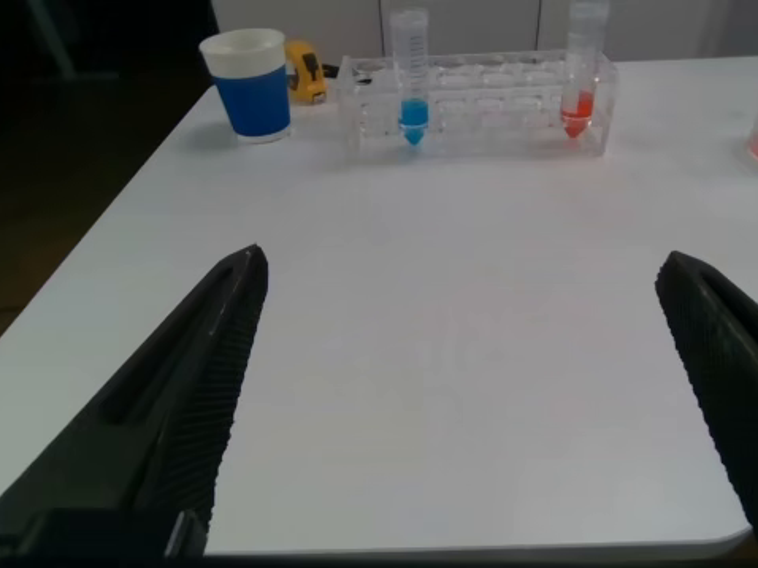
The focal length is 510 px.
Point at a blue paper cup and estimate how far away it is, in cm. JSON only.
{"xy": [241, 53], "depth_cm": 45.0}
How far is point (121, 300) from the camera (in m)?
0.34
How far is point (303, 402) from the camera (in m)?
0.28
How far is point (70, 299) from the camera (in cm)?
34.9
